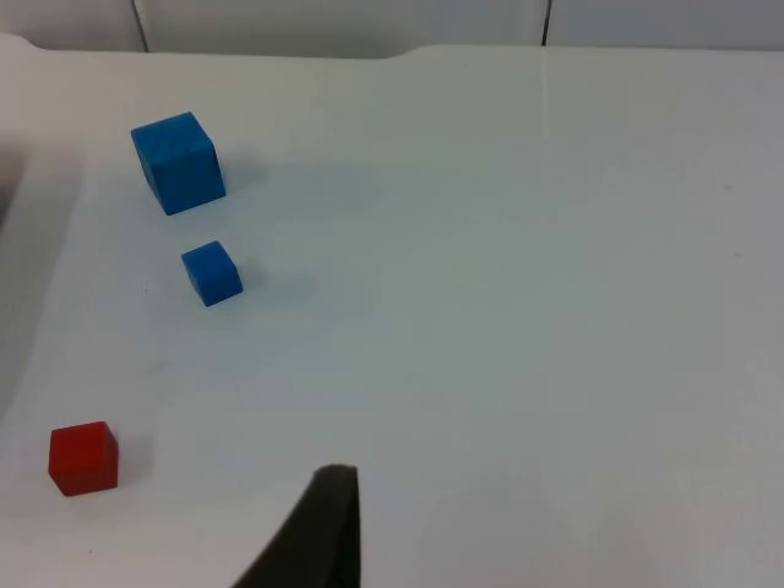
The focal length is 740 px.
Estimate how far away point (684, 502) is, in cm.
42.1
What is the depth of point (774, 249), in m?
0.55
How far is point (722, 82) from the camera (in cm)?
69.3
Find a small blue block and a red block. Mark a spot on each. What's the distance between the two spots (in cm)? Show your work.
Small blue block: pixel (213, 273), depth ≈ 50.7 cm
Red block: pixel (83, 459), depth ≈ 41.3 cm
Difference across the image ≈ 11.8 cm
Depth difference = 50.7 - 41.3 = 9.4 cm
Straight-line distance = √(difference across the image² + depth difference²) = √(11.8² + 9.4²) = 15.1 cm
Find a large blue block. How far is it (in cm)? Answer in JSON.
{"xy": [179, 162], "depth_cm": 54.9}
